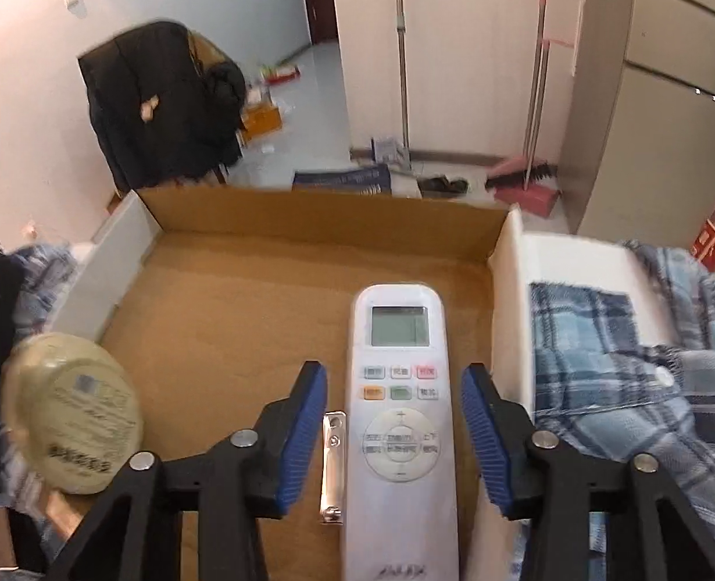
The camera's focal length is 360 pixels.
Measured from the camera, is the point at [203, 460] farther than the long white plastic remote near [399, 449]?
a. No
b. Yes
a
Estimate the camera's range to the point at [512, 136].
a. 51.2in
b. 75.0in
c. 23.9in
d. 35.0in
a
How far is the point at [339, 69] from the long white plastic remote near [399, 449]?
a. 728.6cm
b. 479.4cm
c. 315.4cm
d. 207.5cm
c
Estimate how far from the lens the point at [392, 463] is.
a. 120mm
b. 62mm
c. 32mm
a
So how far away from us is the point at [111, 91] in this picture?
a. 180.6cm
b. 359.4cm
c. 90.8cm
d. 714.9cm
c
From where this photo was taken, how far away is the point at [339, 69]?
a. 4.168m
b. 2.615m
b
